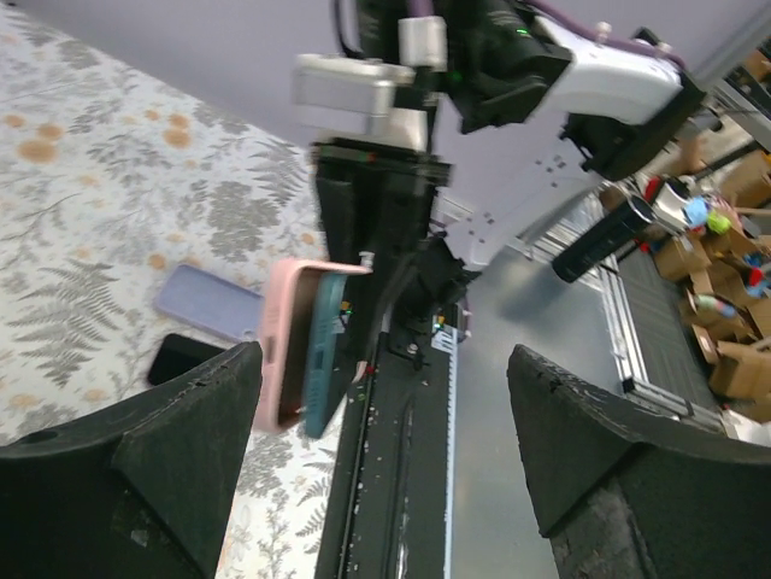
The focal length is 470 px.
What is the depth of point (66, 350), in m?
0.485
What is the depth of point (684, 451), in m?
0.066
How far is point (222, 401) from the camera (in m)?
0.114
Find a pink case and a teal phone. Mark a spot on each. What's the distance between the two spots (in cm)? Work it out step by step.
Pink case: pixel (284, 272), depth ≈ 18.8 cm
Teal phone: pixel (319, 403), depth ≈ 18.5 cm
Gap across the image ≈ 5.4 cm
Depth gap = 18.8 - 18.5 = 0.3 cm
Straight-line distance = √(gap across the image² + depth gap²) = √(5.4² + 0.3²) = 5.4 cm
